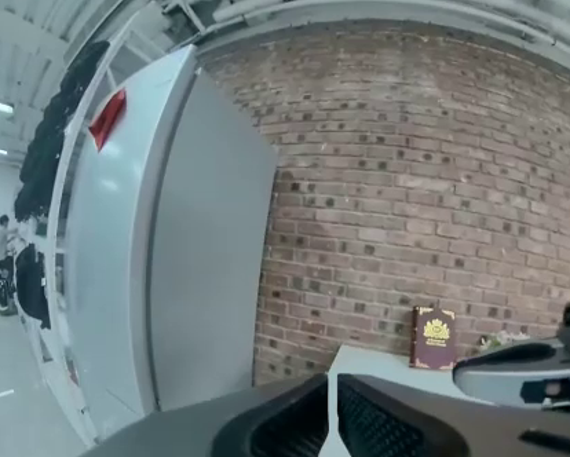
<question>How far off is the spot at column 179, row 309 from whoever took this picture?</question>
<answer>48.3 cm</answer>
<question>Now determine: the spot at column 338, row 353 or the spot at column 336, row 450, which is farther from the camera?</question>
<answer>the spot at column 338, row 353</answer>
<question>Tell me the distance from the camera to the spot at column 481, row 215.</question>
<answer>60.5 cm</answer>
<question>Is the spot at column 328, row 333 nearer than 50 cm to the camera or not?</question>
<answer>no</answer>
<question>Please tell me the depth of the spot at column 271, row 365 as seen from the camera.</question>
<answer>84.1 cm</answer>
